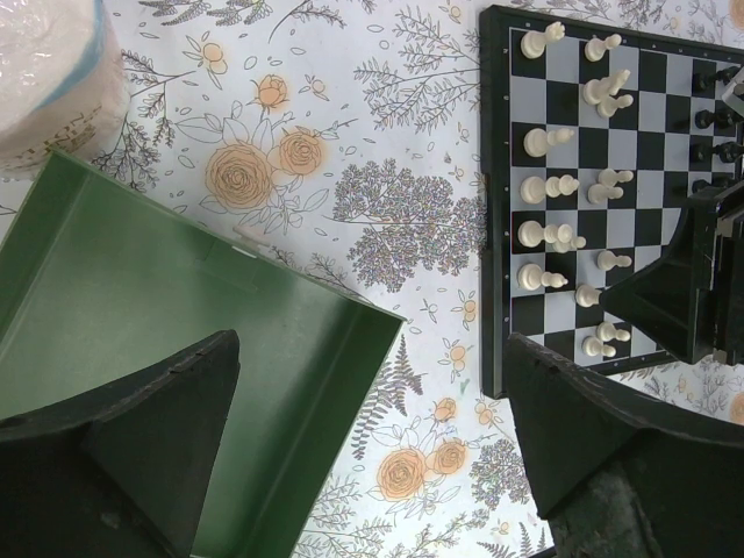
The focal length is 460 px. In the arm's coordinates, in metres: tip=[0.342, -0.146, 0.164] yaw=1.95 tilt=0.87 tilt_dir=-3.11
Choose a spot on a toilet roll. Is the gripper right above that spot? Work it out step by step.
Toilet roll: pixel (63, 81)
Where the gripper would land: (280, 299)
Gap right in the picture: about -0.093 m
Gap up in the picture: about 0.085 m
Picture right, in the arm's axes = (cos(yaw), sin(yaw)) = (cos(1.95), sin(1.95)) = (-0.370, 0.929)
Picture up, in the arm's axes = (-sin(yaw), cos(yaw)) = (-0.929, -0.370)
Move = gap right * picture right + gap up * picture up = -0.093 * (-0.370, 0.929) + 0.085 * (-0.929, -0.370) = (-0.045, -0.118) m
New position = tip + move = (0.342, -0.146) + (-0.045, -0.118) = (0.297, -0.264) m
Distance to move = sqrt((-0.045)^2 + (-0.118)^2) = 0.126 m
Lined up (within 0.02 m)? 0.126 >= 0.02, so no
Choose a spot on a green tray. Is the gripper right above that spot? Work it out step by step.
Green tray: pixel (114, 281)
Where the gripper would land: (280, 299)
Gap right in the picture: about -0.093 m
Gap up in the picture: about 0.011 m
Picture right, in the arm's axes = (cos(yaw), sin(yaw)) = (cos(1.95), sin(1.95)) = (-0.370, 0.929)
Picture up, in the arm's axes = (-sin(yaw), cos(yaw)) = (-0.929, -0.370)
Move = gap right * picture right + gap up * picture up = -0.093 * (-0.370, 0.929) + 0.011 * (-0.929, -0.370) = (0.024, -0.090) m
New position = tip + move = (0.342, -0.146) + (0.024, -0.090) = (0.366, -0.236) m
Distance to move = sqrt(0.024^2 + (-0.090)^2) = 0.093 m
Lined up (within 0.02 m)? 0.093 >= 0.02, so no
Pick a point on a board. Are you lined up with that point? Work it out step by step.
Board: pixel (646, 140)
Where the gripper would land: (280, 299)
Gap right in the picture: about 0.297 m
Gap up in the picture: about 0.128 m
Picture right, in the arm's axes = (cos(yaw), sin(yaw)) = (cos(1.95), sin(1.95)) = (-0.370, 0.929)
Picture up, in the arm's axes = (-sin(yaw), cos(yaw)) = (-0.929, -0.370)
Move = gap right * picture right + gap up * picture up = 0.297 * (-0.370, 0.929) + 0.128 * (-0.929, -0.370) = (-0.229, 0.229) m
New position = tip + move = (0.342, -0.146) + (-0.229, 0.229) = (0.113, 0.083) m
Distance to move = sqrt((-0.229)^2 + 0.229^2) = 0.324 m
Lined up (within 0.02 m)? 0.324 >= 0.02, so no
